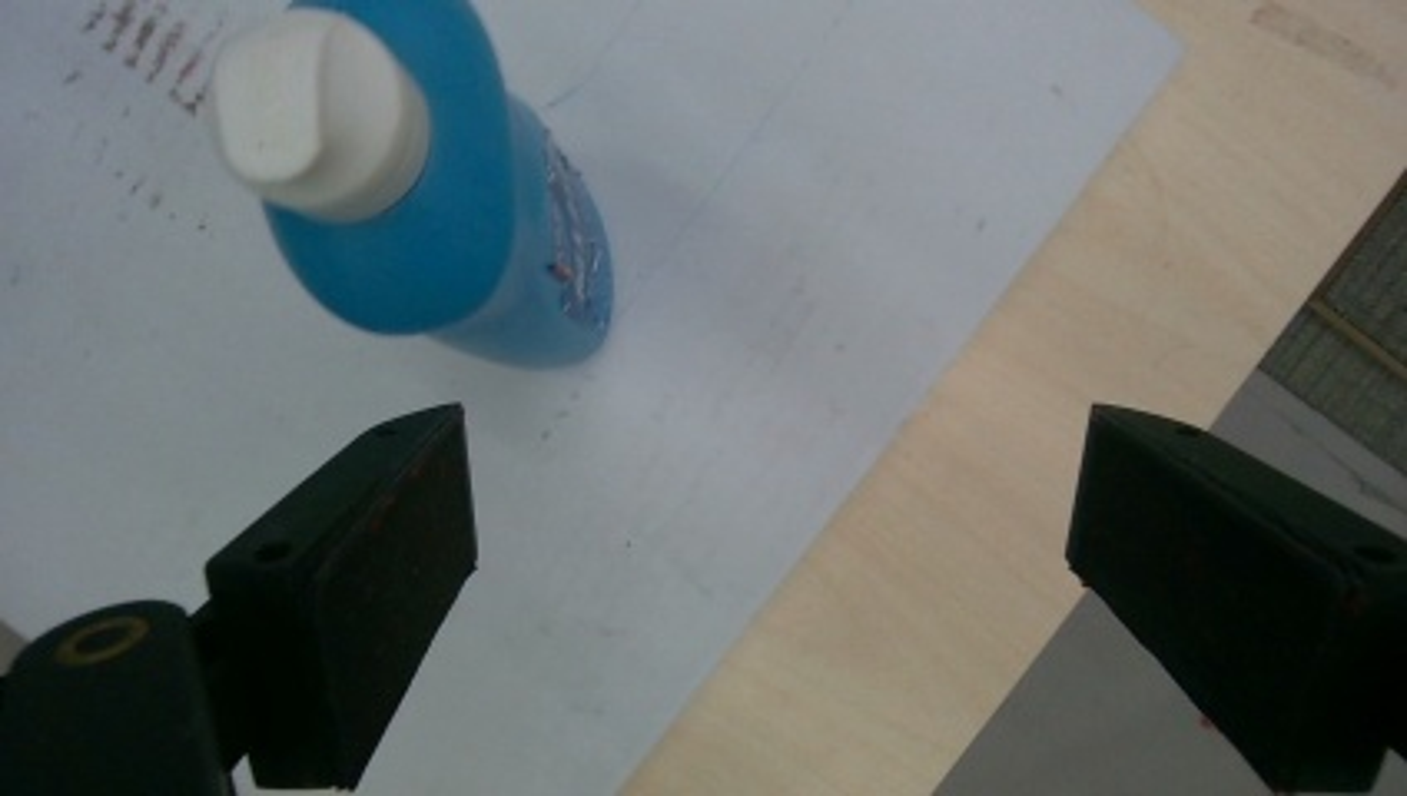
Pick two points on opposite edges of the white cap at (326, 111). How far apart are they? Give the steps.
Real span: about 3.1 cm
Edge pixels: (238, 178), (394, 61)
Apparent span = sqrt((394 - 238)^2 + (178 - 61)^2) = 195 px
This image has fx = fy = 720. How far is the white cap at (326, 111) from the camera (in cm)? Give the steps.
Depth = focal length * real span / apparent span = 720 * 3.1 / 195 = 11.4 cm
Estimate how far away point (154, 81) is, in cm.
30.5
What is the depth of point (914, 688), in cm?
31.5
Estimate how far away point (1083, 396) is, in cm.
31.3
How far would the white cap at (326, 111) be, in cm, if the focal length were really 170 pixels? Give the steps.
Depth = focal length * real span / apparent span = 170 * 3.1 / 195 = 2.7 cm
